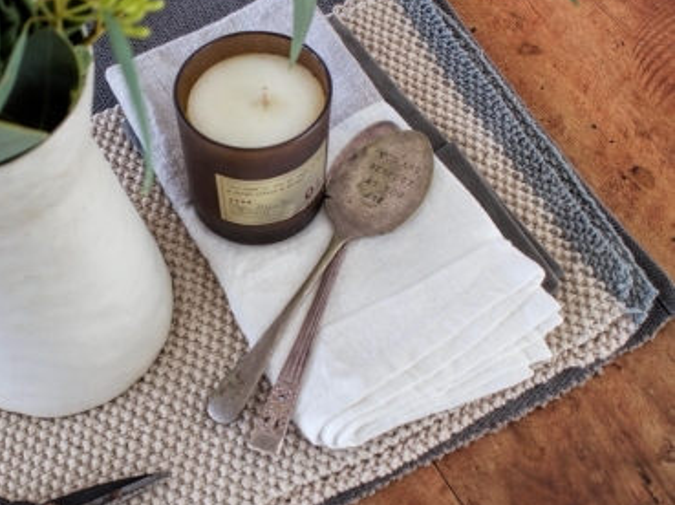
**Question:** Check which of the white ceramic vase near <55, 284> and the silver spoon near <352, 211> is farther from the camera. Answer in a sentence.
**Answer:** In this photo, of the white ceramic vase near <55, 284> and the silver spoon near <352, 211>, the more distant one is the silver spoon.

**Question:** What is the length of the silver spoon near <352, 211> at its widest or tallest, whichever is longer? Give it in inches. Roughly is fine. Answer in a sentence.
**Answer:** Judging from the image, the silver spoon near <352, 211> is about 8 in long.

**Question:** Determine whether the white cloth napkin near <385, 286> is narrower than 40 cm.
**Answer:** yes

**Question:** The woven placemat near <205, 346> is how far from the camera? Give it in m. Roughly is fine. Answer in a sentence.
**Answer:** The depth of the woven placemat near <205, 346> is 0.78 m.

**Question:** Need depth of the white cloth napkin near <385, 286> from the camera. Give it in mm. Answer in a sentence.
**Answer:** Along the camera's viewing axis, the white cloth napkin near <385, 286> is 763 mm out.

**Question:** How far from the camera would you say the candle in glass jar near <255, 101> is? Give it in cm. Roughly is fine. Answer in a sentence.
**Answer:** Measured from the camera, the candle in glass jar near <255, 101> is 73 cm away.

